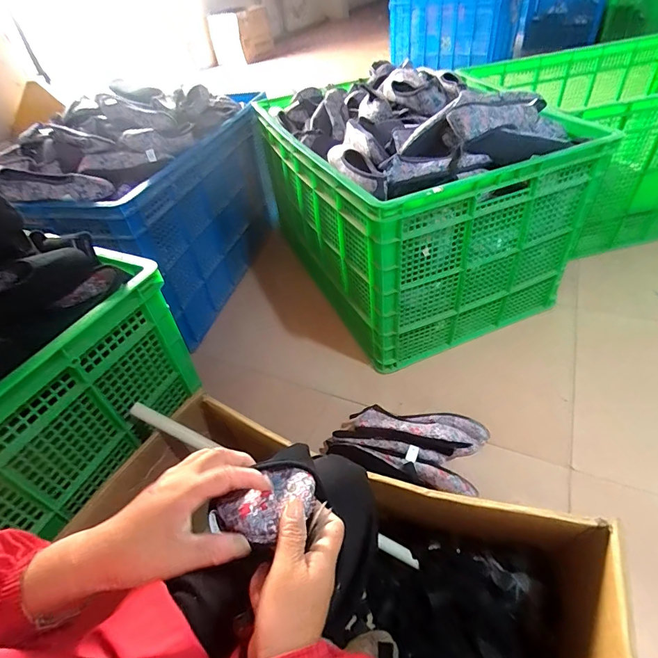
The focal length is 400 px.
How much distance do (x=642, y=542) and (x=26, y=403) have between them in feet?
3.67

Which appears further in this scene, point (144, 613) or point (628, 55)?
point (628, 55)

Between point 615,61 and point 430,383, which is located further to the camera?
point 615,61

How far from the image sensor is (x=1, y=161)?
48.10 inches

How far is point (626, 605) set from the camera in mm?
496

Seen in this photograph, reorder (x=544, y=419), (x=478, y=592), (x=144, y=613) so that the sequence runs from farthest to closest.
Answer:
(x=544, y=419) > (x=478, y=592) > (x=144, y=613)

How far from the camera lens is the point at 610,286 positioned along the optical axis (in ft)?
4.38

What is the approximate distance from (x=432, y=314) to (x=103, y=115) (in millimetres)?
1184

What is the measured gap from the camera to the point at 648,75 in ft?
5.87

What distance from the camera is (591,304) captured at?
1.27 meters

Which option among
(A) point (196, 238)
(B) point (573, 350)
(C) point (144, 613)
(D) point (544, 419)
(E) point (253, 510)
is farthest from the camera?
(A) point (196, 238)

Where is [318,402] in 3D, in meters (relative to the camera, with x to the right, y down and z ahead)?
(-0.028, 0.206, 1.121)

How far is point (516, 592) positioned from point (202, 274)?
3.820 feet

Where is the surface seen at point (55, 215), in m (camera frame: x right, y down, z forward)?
(-0.700, -0.291, 1.025)

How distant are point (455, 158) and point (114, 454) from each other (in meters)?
0.93

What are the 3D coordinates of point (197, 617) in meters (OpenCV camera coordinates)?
(-0.135, 0.296, 0.411)

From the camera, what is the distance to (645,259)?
1.44 meters

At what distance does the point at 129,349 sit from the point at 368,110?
1.01 meters

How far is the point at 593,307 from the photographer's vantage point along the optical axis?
1.26m

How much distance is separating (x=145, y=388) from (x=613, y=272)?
151.7cm

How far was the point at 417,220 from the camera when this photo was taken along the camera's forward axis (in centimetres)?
86.5

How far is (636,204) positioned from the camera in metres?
1.37

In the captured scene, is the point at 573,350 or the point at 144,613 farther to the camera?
the point at 573,350
